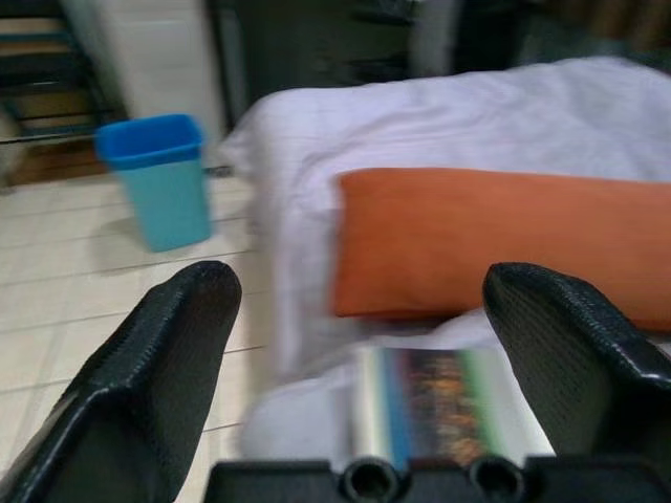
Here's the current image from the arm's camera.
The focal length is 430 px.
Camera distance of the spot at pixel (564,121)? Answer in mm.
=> 883 mm
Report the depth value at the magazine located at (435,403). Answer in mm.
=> 323 mm
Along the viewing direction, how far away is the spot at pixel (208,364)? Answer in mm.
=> 86 mm
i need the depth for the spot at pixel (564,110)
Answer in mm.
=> 924 mm
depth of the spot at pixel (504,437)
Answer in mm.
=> 316 mm
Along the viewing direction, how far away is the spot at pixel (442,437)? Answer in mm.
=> 308 mm
